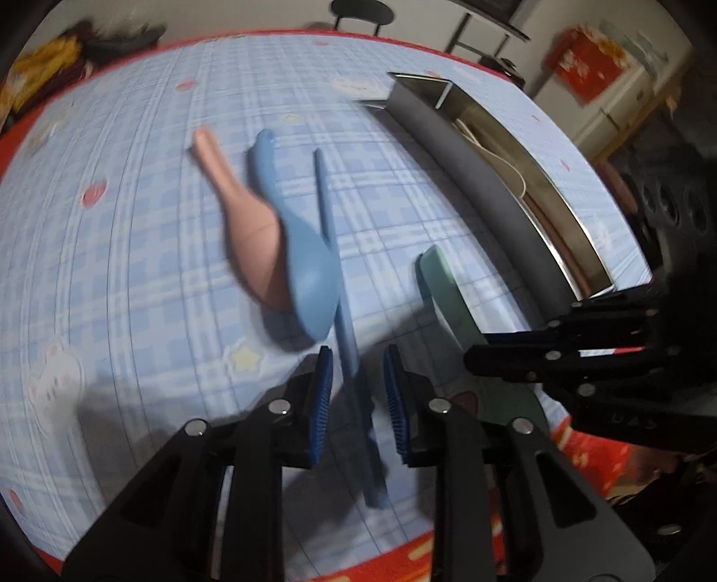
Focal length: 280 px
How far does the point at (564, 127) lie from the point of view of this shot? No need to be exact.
Its depth is about 118 cm.
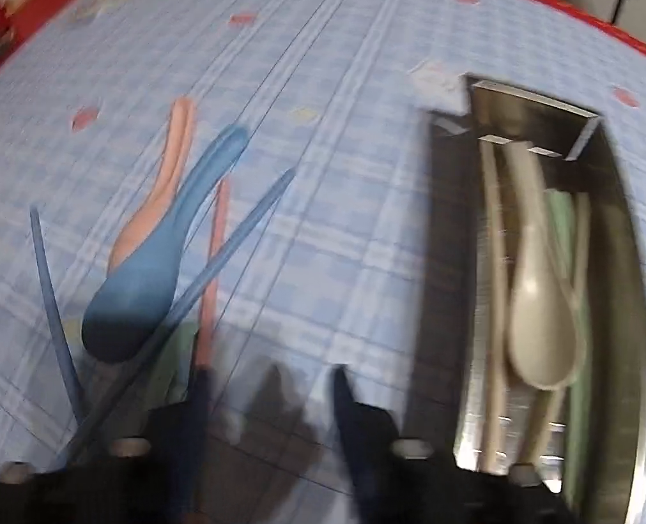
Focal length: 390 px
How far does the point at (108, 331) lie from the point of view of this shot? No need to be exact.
Its depth is about 15 cm.
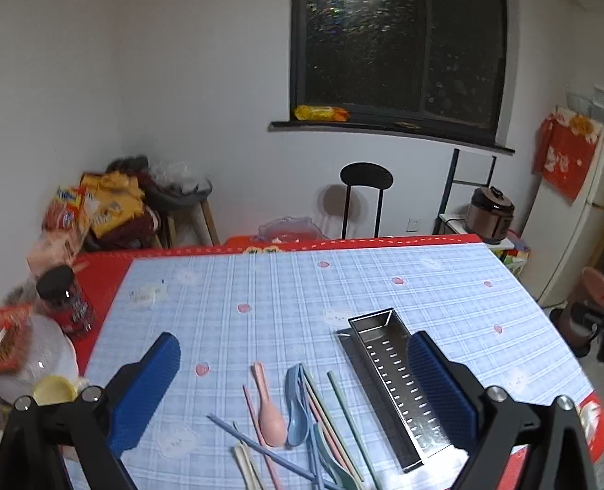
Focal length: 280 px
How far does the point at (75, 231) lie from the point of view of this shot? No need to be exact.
Its depth is about 65 cm.
